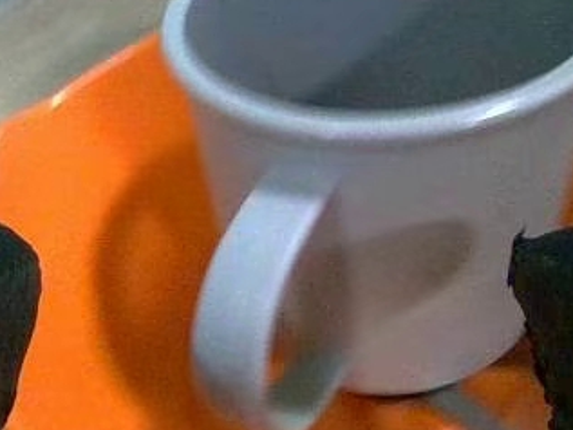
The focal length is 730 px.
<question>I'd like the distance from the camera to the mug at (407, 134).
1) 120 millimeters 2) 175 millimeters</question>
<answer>1</answer>
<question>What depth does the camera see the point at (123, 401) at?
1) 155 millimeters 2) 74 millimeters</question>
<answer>1</answer>
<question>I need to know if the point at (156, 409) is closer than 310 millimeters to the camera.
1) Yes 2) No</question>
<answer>1</answer>
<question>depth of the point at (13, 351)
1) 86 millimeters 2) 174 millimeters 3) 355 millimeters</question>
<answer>1</answer>
